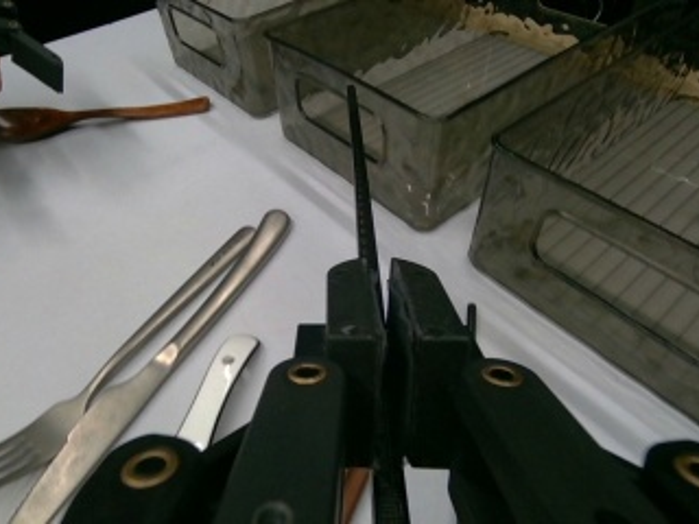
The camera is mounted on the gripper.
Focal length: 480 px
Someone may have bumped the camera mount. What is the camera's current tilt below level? 48 deg
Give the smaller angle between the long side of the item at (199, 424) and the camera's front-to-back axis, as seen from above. 18 deg
